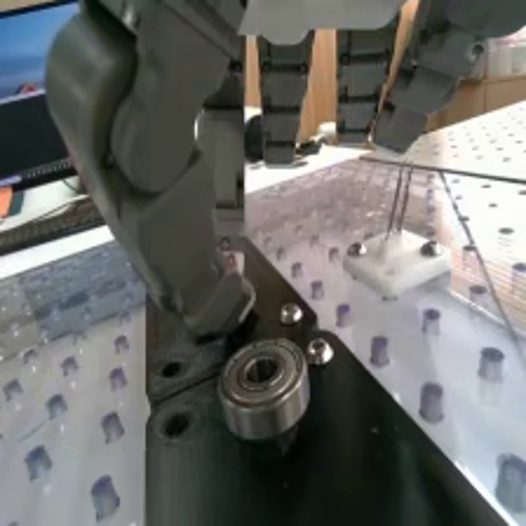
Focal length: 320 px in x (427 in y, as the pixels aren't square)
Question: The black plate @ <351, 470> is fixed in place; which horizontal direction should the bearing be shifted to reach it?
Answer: Right

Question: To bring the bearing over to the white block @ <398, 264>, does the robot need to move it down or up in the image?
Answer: Up

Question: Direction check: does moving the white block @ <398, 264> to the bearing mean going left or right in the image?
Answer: Left

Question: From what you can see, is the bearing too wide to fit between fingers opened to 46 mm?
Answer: No

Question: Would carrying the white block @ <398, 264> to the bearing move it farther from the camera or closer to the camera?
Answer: Closer

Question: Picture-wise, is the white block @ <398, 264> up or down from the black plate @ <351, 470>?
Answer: Up

